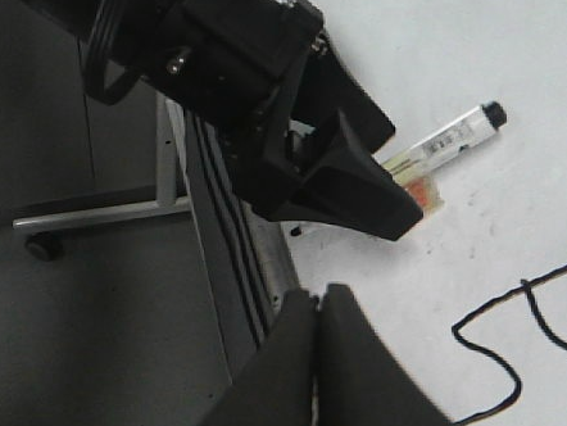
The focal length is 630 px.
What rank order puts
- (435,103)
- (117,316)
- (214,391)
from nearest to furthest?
1. (435,103)
2. (214,391)
3. (117,316)

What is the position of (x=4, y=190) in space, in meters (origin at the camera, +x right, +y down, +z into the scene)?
(-0.575, -0.049, 1.349)

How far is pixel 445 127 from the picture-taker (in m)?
0.303

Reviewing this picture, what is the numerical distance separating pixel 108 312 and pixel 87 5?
43.38 inches

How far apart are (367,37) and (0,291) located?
1164mm

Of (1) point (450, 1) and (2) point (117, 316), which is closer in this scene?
(1) point (450, 1)

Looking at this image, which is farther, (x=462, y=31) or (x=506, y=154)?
(x=462, y=31)

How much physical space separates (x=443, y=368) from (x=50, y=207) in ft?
3.901

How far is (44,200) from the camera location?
1335 mm

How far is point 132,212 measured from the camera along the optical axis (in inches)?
51.46

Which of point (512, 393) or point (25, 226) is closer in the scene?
point (512, 393)

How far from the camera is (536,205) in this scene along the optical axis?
0.289 m

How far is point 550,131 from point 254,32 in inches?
5.93

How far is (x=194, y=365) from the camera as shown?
3.937ft

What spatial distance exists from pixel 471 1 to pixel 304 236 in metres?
0.166

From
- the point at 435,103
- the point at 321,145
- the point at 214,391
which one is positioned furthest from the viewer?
the point at 214,391

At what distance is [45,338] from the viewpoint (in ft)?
4.195

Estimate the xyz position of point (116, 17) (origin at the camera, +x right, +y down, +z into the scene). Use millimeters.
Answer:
(-63, -74, 237)

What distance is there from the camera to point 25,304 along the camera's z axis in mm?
1316

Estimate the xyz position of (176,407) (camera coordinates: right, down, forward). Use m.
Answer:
(-0.189, 0.345, 1.174)

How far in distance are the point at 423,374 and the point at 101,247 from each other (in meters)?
1.130

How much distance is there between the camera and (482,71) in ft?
1.077

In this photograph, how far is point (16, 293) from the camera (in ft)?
4.361
